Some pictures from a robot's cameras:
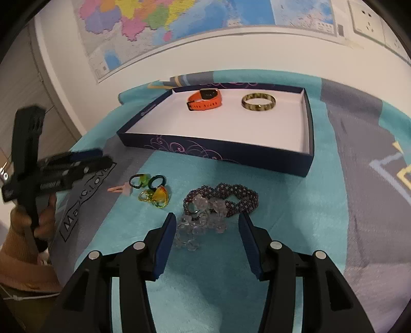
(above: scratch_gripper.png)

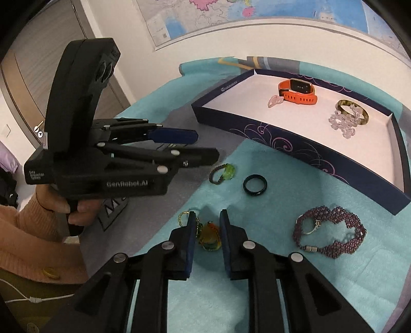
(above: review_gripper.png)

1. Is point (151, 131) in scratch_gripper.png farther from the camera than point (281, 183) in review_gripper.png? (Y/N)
Y
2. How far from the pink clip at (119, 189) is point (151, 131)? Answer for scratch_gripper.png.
13.4cm
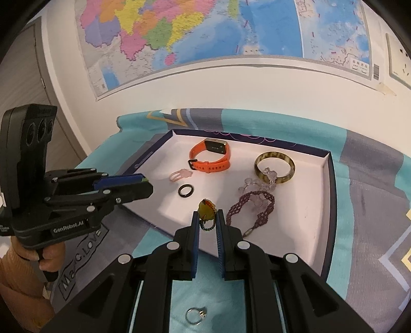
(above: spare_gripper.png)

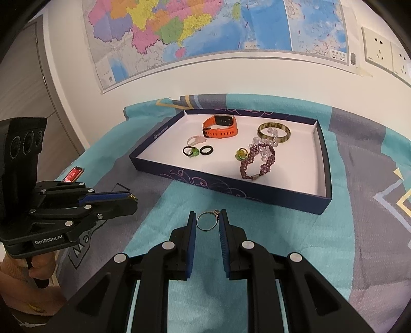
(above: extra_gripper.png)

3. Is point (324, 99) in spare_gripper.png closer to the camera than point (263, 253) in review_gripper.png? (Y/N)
N
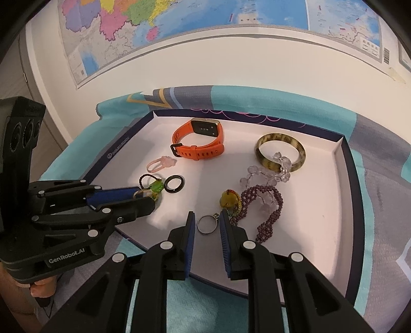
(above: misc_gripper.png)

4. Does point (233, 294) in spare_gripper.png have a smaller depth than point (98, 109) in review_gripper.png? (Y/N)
Y
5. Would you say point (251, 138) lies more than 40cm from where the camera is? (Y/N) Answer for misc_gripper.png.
N
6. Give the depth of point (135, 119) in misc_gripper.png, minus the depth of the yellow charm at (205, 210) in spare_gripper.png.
18.2cm
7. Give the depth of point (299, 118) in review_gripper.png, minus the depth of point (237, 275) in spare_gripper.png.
11.0cm
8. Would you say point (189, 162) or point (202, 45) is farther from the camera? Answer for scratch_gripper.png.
point (202, 45)
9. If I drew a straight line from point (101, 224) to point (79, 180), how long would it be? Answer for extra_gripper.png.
19.0cm
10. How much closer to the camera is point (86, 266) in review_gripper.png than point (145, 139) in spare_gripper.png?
25.0cm
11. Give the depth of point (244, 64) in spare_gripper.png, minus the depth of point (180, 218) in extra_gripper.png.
4.7cm
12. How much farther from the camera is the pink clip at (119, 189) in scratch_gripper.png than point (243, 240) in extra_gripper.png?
10.0cm
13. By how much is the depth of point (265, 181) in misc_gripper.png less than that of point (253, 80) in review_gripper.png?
13.4cm
